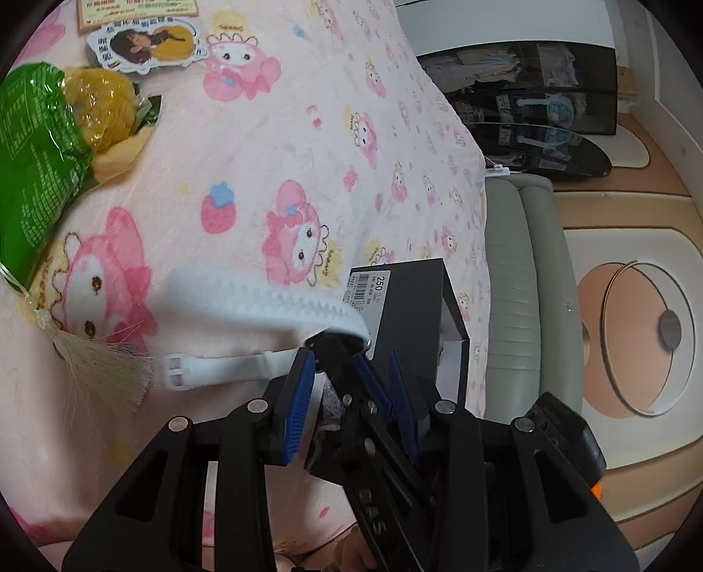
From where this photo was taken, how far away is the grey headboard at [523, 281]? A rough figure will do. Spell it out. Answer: Ninety-six centimetres.
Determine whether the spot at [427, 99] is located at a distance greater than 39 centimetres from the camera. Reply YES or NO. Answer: YES.
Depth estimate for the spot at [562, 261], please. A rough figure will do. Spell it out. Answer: Ninety-five centimetres.
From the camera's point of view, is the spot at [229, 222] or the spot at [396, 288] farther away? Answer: The spot at [396, 288].
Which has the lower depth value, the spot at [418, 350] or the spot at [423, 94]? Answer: The spot at [418, 350].
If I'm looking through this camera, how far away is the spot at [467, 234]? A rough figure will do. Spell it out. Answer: Seventy-six centimetres.
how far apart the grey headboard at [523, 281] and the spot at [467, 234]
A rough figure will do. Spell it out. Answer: Forty-three centimetres.
